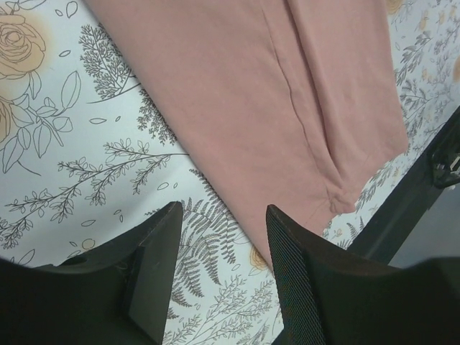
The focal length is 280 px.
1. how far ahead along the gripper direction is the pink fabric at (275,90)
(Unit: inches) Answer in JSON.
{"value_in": 4.5}
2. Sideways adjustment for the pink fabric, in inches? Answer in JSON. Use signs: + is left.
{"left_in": -1.6}
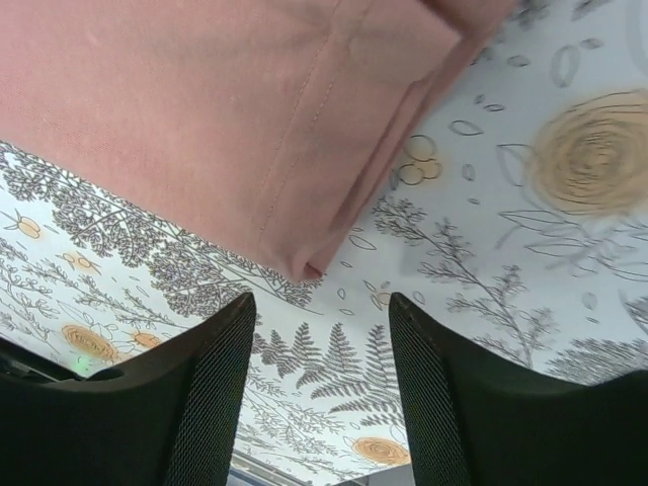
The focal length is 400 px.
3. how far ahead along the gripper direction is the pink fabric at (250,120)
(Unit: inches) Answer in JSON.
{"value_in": 1.1}
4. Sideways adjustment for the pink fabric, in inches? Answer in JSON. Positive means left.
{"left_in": 0.8}
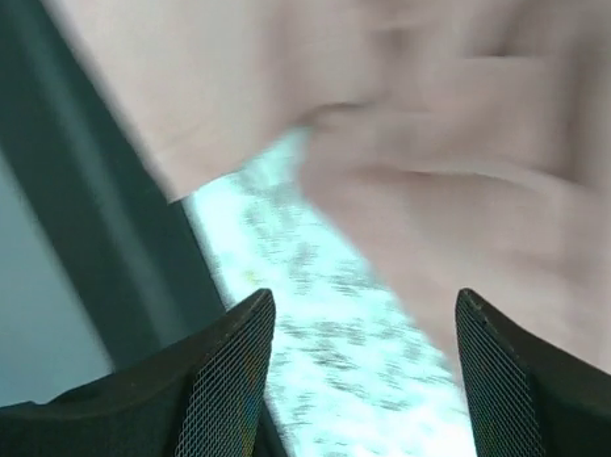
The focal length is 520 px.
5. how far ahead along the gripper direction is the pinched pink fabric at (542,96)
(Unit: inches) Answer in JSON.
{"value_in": 3.4}
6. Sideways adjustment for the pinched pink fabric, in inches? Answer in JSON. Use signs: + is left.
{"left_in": -2.7}
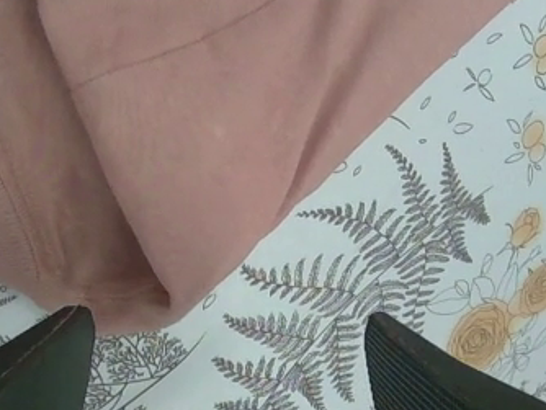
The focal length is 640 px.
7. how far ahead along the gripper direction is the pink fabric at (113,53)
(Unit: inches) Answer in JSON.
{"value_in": 2.7}
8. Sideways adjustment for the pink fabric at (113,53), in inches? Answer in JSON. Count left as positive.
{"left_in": 1.2}
